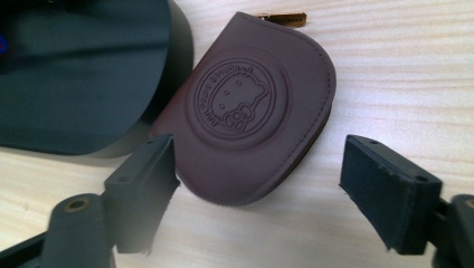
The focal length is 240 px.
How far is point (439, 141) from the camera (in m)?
0.125
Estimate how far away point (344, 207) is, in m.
0.135
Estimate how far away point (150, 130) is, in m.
0.155
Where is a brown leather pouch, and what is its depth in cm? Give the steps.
Position in the image: (244, 116)
Opposite edges: (191, 189), (305, 36)
Span in the image = √((305 - 191)² + (189 - 36)²) = 191 px
True span ≈ 10.5 cm
Distance from the camera = focal length × true span / span in the image = 240 × 10.5 / 191 = 13.2 cm
